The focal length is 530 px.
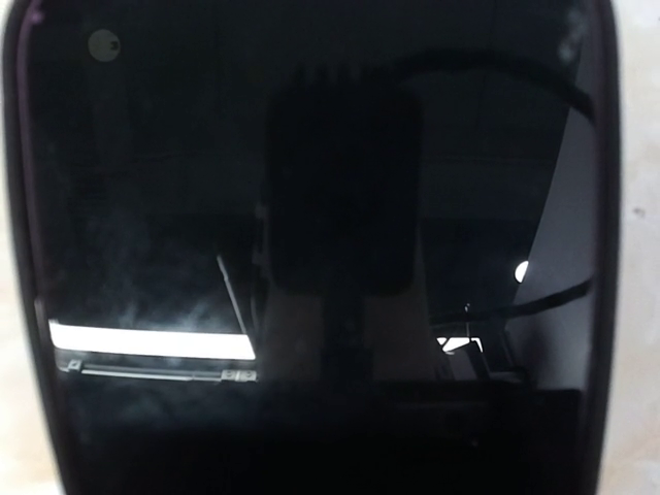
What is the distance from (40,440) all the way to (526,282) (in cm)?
12.1

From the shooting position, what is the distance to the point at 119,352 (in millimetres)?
122

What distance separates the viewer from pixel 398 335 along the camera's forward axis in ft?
0.390

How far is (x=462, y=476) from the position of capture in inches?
4.34

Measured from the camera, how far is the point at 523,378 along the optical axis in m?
0.117

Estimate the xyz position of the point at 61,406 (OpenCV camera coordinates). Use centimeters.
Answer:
(-6.5, 3.9, 11.9)

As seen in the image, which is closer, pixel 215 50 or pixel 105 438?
pixel 105 438

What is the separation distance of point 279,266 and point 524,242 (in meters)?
0.059

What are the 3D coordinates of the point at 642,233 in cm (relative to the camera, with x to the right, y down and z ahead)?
(7.6, -0.3, 11.4)

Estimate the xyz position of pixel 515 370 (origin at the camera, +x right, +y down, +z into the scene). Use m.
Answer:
(0.044, 0.029, 0.117)

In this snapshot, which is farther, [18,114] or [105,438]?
[18,114]

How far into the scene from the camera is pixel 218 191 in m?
0.128

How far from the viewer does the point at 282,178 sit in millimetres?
128

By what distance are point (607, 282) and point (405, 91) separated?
7.0cm

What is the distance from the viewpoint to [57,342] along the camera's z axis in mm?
122

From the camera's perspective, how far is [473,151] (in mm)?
128

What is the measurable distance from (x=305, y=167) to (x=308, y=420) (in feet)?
0.196

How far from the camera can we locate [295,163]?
128 millimetres

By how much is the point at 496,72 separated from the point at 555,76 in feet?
0.054

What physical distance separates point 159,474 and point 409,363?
0.063 m
